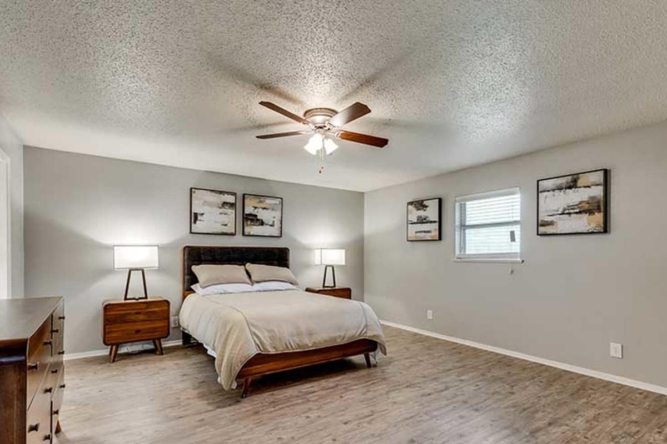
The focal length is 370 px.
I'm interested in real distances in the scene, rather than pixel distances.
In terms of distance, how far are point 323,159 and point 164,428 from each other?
10.2ft

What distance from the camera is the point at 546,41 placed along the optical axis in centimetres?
198

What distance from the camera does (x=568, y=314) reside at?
12.5 ft

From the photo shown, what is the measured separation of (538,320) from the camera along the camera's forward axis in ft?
13.3

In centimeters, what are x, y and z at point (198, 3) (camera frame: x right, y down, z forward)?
(-61, -99, 169)

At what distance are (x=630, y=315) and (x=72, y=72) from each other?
4781 millimetres

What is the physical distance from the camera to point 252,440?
2.38 metres

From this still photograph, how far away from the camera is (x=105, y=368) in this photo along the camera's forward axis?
3.80 metres

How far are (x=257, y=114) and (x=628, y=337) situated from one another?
3.82 metres

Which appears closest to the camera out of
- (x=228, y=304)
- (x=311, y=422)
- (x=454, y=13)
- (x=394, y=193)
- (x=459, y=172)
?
(x=454, y=13)

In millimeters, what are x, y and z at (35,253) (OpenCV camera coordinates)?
(-3223, 339, 4023)

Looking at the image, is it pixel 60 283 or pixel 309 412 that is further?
pixel 60 283

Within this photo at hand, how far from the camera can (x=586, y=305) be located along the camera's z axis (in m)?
3.67

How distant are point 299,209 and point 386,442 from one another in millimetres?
4132

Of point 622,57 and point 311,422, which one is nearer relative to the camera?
point 622,57

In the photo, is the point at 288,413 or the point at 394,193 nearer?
the point at 288,413

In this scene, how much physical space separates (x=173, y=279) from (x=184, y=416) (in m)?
2.42

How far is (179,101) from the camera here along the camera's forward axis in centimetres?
282

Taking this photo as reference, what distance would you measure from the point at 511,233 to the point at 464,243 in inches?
28.7

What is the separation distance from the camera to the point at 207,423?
2605 mm

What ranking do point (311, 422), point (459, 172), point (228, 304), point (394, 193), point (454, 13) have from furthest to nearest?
point (394, 193), point (459, 172), point (228, 304), point (311, 422), point (454, 13)

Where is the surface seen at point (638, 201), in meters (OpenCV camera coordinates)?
(2.74, -0.19, 3.33)

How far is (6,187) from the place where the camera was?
3365 mm
